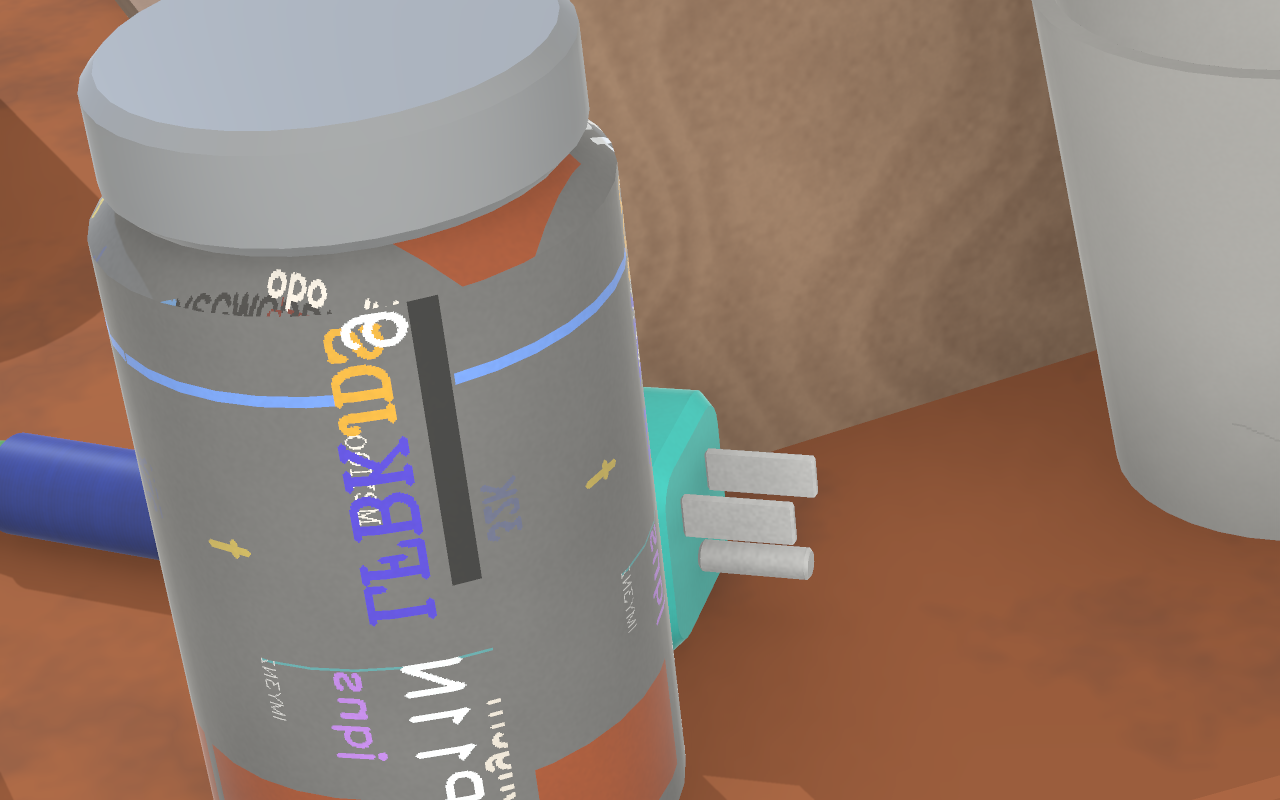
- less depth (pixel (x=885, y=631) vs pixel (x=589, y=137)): pixel (x=589, y=137)
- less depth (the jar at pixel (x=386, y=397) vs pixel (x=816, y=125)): the jar at pixel (x=386, y=397)
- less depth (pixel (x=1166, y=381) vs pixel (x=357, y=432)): pixel (x=357, y=432)
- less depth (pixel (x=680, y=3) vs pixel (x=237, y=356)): pixel (x=237, y=356)
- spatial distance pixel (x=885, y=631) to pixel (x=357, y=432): 120 millimetres
